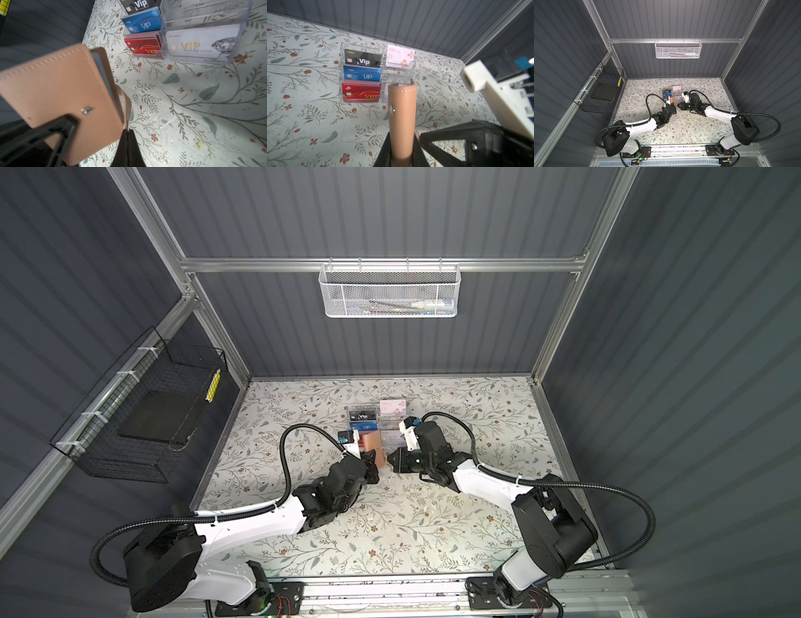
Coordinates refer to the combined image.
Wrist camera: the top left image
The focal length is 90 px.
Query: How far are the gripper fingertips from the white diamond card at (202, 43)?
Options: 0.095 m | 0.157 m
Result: 0.157 m
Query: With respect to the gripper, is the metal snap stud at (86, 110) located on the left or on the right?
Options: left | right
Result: left
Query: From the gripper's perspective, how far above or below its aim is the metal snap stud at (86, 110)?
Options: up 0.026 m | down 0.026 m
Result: up 0.026 m
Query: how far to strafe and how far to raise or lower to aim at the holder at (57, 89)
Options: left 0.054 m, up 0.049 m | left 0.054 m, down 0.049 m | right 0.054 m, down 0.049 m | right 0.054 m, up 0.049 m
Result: left 0.054 m, up 0.049 m
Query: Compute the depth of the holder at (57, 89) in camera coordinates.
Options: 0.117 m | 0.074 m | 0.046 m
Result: 0.074 m
